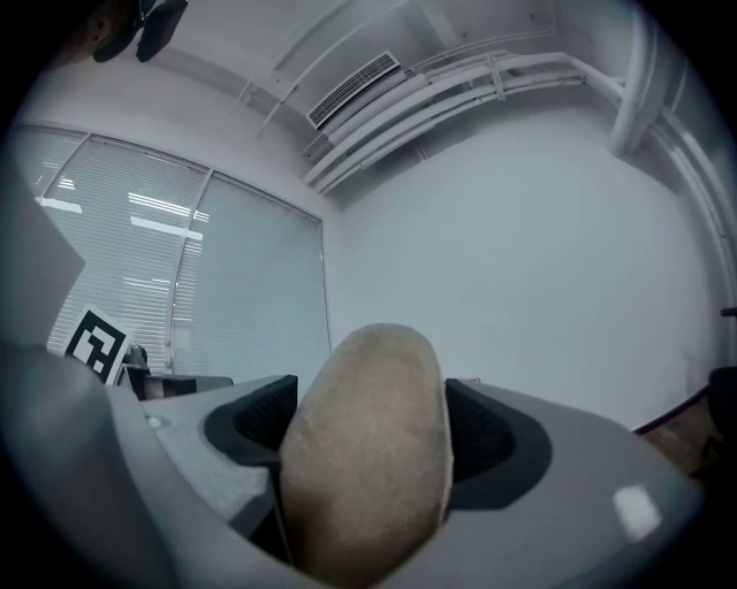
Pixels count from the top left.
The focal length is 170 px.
### Guess how far the point at (393, 258) is from the lens. No need to be exact.
137 cm

### depth of the point at (395, 181)
No need to be exact.
144 cm

### camera to the point at (304, 138) longer than camera to the point at (247, 175)? Reply YES or NO.
YES

### Looking at this photo, what's the depth of the point at (366, 313)? No need to be exact.
146 cm

